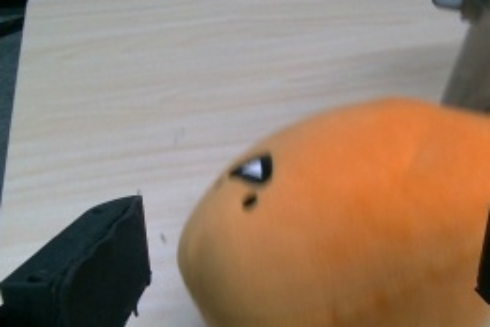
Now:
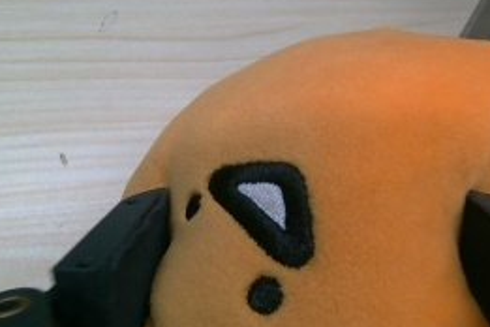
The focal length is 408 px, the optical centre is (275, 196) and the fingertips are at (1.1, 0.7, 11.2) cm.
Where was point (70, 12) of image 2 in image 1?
[151, 133]
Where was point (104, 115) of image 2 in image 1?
[187, 205]
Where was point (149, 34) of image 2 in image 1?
[208, 143]
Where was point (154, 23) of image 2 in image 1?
[211, 134]
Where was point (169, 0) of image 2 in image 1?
[219, 116]
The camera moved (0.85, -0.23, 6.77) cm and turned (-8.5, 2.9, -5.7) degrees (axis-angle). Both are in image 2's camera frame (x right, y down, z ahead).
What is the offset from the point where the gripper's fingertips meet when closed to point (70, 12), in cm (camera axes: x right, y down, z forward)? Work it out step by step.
Same point in image 1: (151, 133)
Lens distortion: small
Without the rotation = (151, 133) rotated by (8.5, -2.9, 5.7) degrees = (133, 54)
Disparity in x = 133 - 70 = 63 px
Pixels from centre = 133 - 275 = -142 px
Depth = (focal length · move right - pixels from centre · move ahead) / disparity = (408 · 0.85 - (-142) · 6.77) / 63 = (346.8 - (-961.34)) / 63 = 1308.14 / 63 = 20.8 cm
Right of the camera ≈ -10.6 cm
Down from the camera ≈ -9.5 cm
Offset = (right, down, depth) - fingertips = (-10.6, -9.5, 20.8) - (1.1, 0.7, 11.2) = (-11.7, -10.2, 9.6) cm
If I closed now, would that point be between the fingertips? no
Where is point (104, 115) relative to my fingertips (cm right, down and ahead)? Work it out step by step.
Same point in image 1: (187, 205)
Lens distortion: small
Without the rotation = (187, 205) rotated by (8.5, -2.9, 5.7) degrees = (167, 134)
Disparity in x = 167 - 104 = 63 px
Pixels from centre = 167 - 275 = -108 px
Depth = (focal length · move right - pixels from centre · move ahead) / disparity = (408 · 0.85 - (-108) · 6.77) / 63 = (346.8 - (-731.16)) / 63 = 1077.96 / 63 = 17.1 cm
Right of the camera = (x - centre x) · depth / focal length = (104 - 275) · 17.1 / 408 = -7.2 cm
Down from the camera = (y - centre y) · depth / focal length = (115 - 196) · 17.1 / 408 = -3.4 cm
Offset = (right, down, depth) - fingertips = (-7.2, -3.4, 17.1) - (1.1, 0.7, 11.2) = (-8.3, -4.1, 5.9) cm
If I closed now, would that point be between the fingertips? no
